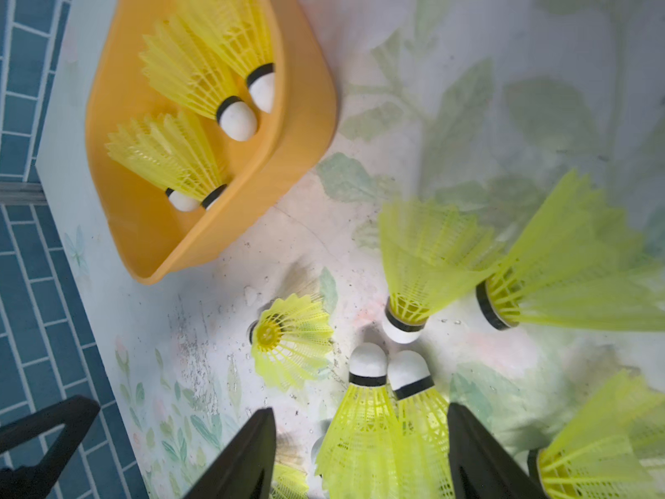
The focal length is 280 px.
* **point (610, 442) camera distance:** 11.0 centimeters.
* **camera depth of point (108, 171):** 28.0 centimeters.
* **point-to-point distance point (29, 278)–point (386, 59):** 80.2 centimeters.
